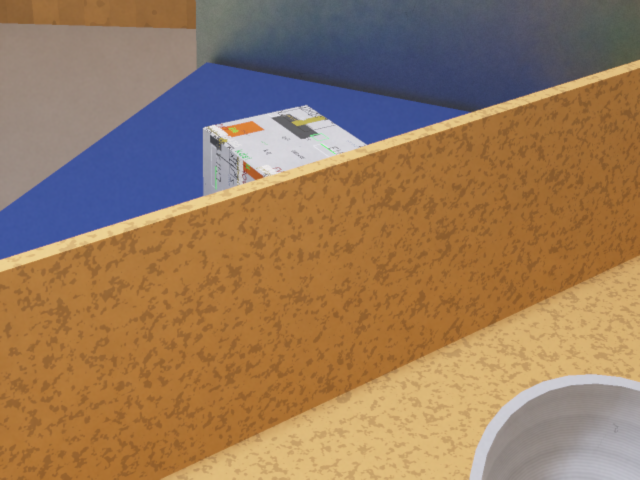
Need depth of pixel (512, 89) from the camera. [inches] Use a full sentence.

Relative to the camera, pixel (512, 89) sits at a depth of 30.8in.

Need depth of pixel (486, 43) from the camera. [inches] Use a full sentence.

Relative to the camera, pixel (486, 43) sits at a depth of 30.5in.

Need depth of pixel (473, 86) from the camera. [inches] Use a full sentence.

Relative to the camera, pixel (473, 86) sits at a depth of 31.2in.

